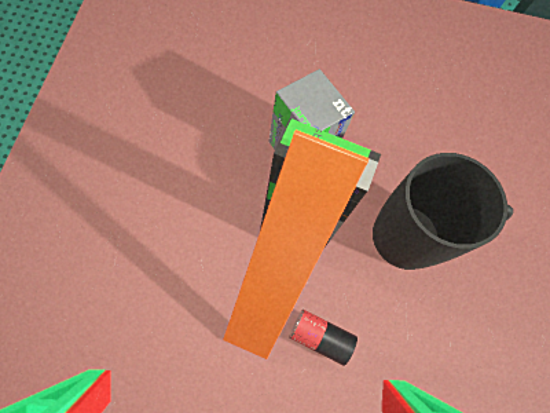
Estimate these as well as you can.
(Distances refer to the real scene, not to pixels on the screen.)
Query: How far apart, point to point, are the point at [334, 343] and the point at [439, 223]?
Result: 19 cm
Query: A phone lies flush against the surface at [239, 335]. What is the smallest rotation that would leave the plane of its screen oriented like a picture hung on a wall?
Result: 31 deg
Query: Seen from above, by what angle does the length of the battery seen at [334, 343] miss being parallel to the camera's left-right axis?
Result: 26 deg
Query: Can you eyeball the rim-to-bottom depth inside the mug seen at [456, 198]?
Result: 11 cm
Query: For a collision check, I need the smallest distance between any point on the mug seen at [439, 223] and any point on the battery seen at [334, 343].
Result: 9 cm
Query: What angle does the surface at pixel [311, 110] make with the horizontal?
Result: 0 deg
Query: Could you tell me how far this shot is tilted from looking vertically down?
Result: 23 deg
